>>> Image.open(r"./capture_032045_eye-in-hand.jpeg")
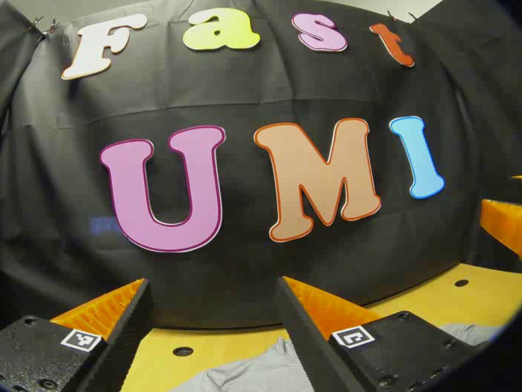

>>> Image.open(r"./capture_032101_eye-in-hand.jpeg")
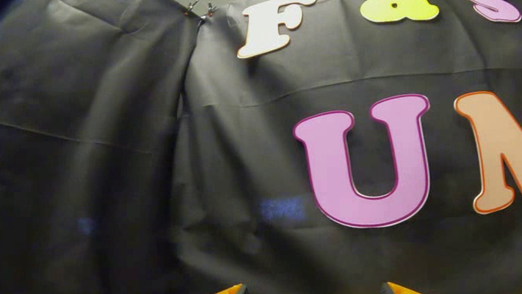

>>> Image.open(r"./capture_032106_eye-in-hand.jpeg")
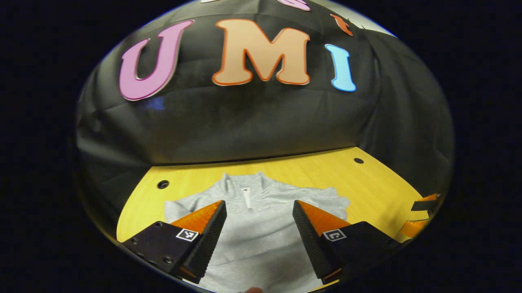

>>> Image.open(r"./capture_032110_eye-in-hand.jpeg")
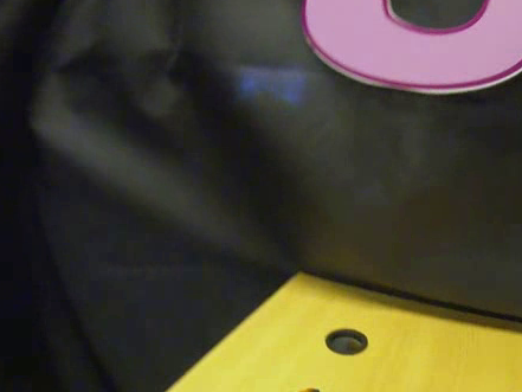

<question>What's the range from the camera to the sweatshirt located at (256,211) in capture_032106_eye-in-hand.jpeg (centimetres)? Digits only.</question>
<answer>29.4</answer>
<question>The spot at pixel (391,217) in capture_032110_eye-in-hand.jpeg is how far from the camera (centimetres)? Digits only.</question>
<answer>41.9</answer>
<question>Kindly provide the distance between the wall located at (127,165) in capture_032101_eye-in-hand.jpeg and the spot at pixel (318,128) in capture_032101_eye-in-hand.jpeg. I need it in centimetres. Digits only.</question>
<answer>49.3</answer>
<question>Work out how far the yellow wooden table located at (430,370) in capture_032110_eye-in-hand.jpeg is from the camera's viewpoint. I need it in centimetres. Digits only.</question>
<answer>36.0</answer>
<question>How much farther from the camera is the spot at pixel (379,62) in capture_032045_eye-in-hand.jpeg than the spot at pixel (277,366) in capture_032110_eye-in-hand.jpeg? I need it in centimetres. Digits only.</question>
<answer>26.1</answer>
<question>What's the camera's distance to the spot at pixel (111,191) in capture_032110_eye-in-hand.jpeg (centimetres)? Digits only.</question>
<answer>51.9</answer>
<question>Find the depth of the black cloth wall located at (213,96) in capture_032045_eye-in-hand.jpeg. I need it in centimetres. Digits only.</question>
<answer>57.1</answer>
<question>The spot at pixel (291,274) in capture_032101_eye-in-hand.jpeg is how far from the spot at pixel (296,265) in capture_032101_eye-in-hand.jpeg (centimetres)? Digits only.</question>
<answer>3.7</answer>
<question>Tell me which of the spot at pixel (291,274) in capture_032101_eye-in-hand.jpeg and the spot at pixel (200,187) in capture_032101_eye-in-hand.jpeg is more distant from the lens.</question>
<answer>spot at pixel (200,187) in capture_032101_eye-in-hand.jpeg</answer>
